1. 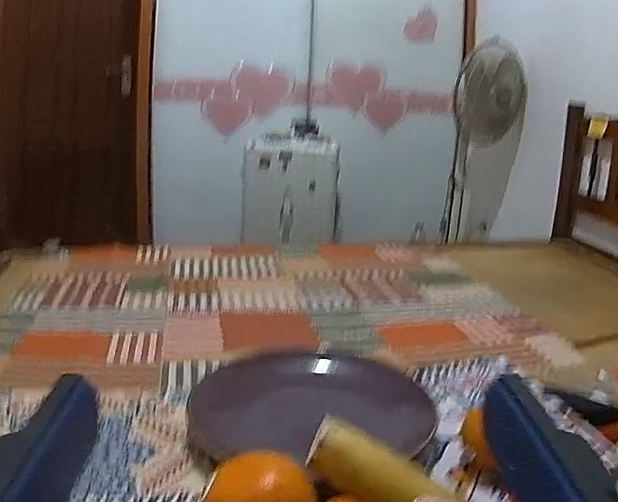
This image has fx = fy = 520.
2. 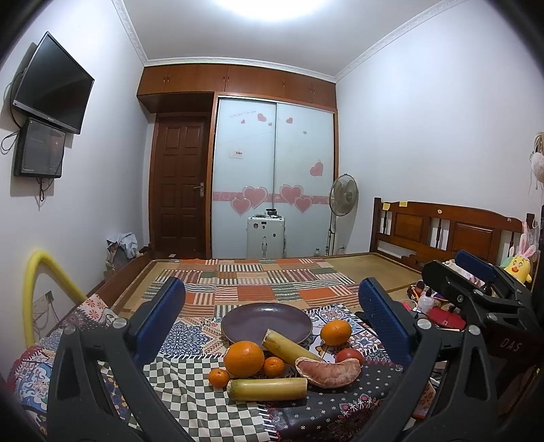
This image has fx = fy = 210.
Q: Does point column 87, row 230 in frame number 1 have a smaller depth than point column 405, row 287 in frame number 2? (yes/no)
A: No.
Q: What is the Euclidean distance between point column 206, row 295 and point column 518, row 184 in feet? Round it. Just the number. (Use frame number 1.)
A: 5
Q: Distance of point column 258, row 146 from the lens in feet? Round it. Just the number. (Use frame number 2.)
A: 8
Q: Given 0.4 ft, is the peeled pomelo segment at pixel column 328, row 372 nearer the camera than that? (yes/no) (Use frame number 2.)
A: No.
